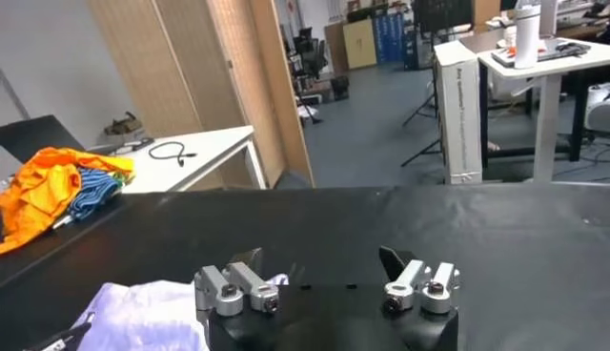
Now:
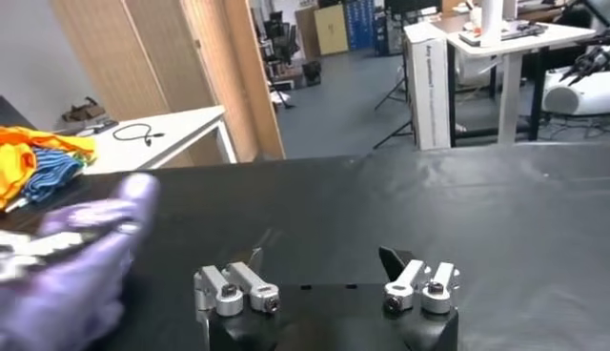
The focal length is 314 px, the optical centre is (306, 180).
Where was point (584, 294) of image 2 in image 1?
out of view
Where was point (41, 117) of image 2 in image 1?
[85, 131]
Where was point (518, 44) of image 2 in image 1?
[556, 65]
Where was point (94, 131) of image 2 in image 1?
[132, 148]
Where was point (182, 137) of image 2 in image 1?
[212, 158]
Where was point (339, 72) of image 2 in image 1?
[367, 87]
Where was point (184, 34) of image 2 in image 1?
[217, 55]
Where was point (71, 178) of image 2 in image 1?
[110, 197]
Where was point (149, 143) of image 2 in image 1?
[181, 163]
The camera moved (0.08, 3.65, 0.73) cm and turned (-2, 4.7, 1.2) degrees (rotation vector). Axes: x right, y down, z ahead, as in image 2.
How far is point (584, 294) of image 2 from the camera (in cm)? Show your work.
In image 1: out of view, so can't triangulate
Depth by eye: about 27.0 cm
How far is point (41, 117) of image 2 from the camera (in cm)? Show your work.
In image 1: (85, 131)
Lens distortion: small
Without the rotation = (85, 131) rotated by (2, -4.7, -1.2) degrees = (41, 121)
Disparity in y = 121 - 117 = 4 px, too small to triangulate
Depth by eye: about 321.5 cm
